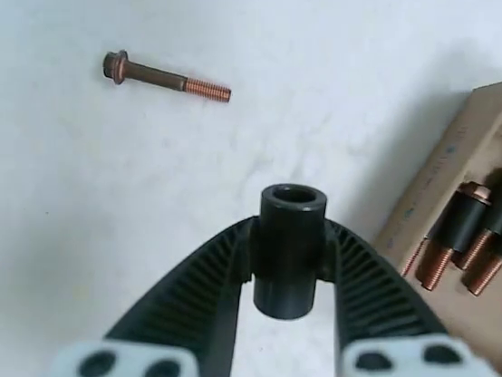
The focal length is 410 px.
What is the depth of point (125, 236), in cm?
25.6
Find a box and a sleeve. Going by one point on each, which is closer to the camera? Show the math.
Box: at (435, 164), depth ~ 24.4 cm
Sleeve: at (290, 264), depth ~ 12.2 cm
Comparison: 12.2 < 24.4
Answer: sleeve
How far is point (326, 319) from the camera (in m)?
0.269
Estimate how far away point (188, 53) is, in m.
0.246
